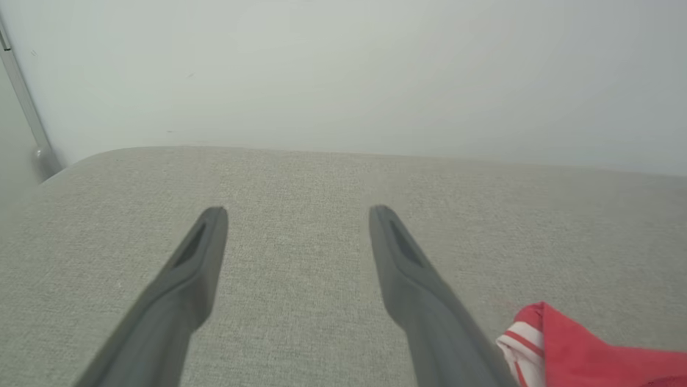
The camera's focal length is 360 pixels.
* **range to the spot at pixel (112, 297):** 23.6 centimeters
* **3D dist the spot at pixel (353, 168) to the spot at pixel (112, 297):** 26.8 centimeters
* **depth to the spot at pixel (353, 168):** 41.6 centimeters
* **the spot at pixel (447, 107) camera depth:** 61.8 centimeters
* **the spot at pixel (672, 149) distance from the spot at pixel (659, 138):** 3.7 centimeters
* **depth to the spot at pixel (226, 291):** 24.5 centimeters
